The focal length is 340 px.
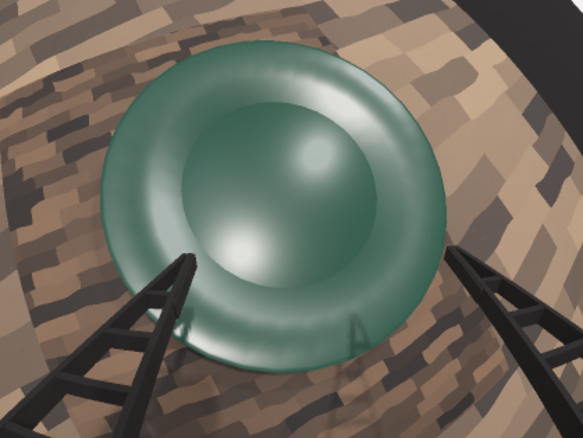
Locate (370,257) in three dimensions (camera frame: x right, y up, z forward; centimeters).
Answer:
(5.3, -2.6, 22.0)

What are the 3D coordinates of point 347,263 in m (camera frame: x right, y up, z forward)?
(0.036, -0.029, 0.218)

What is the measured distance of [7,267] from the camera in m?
0.171

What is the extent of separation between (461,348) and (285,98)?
0.233 m

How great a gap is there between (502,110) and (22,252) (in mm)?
458

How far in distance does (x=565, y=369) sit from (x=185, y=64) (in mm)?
441

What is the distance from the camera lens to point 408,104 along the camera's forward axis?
27.6 cm

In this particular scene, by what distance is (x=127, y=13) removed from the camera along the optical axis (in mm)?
246

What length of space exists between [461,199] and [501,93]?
0.170m

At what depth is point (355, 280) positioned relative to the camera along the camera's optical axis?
21.3cm

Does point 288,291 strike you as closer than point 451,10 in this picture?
Yes

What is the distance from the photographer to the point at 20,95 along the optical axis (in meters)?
0.203

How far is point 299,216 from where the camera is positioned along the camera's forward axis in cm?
22.1

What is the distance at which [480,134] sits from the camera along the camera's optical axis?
288 mm

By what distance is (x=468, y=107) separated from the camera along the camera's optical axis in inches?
11.60
